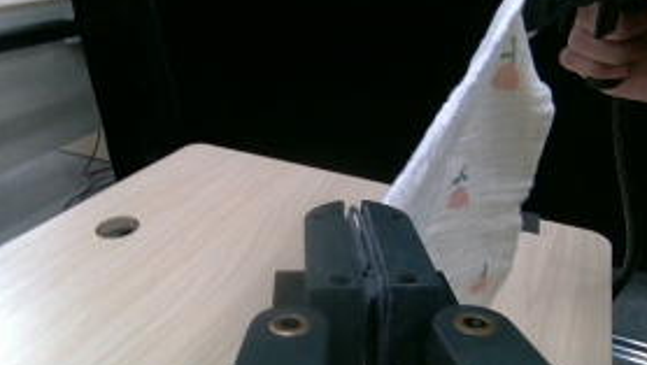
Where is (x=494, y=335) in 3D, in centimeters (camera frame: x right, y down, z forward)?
(2.4, 2.1, 6.9)

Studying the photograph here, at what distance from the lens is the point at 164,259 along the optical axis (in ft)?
1.721

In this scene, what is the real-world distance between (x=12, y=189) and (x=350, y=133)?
1.425 metres

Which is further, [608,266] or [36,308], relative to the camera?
[608,266]

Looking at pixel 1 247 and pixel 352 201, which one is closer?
pixel 1 247

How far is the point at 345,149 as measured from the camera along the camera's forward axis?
1.297m

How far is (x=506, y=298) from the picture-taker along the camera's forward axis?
0.478m

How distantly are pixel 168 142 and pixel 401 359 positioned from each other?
1.482 m

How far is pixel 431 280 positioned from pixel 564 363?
0.395 meters

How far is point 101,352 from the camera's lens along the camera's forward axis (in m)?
0.405

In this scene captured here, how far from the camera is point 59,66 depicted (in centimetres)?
167.3

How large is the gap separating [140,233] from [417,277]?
535mm

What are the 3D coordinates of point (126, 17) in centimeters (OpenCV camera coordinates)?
(-52.2, -43.6, 134.2)

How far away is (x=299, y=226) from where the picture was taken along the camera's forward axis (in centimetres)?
58.7

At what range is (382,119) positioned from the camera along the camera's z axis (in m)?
1.230

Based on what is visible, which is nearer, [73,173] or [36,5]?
[36,5]

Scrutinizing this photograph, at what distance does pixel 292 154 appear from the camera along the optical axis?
1357mm
